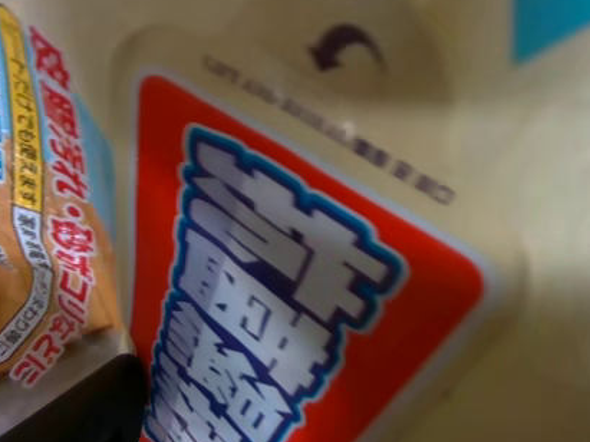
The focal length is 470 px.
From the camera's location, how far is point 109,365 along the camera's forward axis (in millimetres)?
85

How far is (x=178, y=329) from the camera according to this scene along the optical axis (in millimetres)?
83

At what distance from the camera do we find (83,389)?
0.076 meters

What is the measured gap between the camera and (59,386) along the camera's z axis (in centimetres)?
11.4

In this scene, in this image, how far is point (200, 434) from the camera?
3.36 inches

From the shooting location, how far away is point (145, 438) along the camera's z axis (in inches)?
3.72
